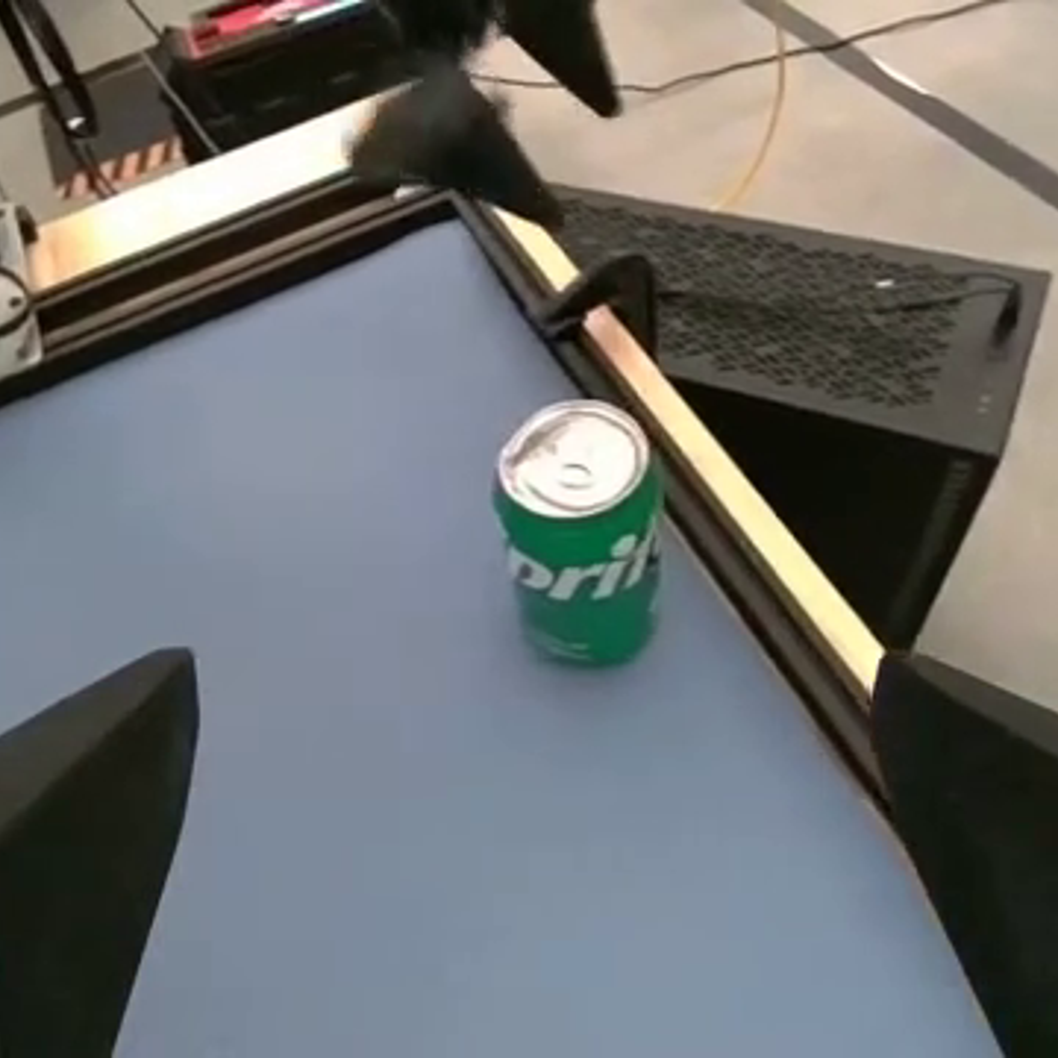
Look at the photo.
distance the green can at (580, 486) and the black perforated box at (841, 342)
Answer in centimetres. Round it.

64

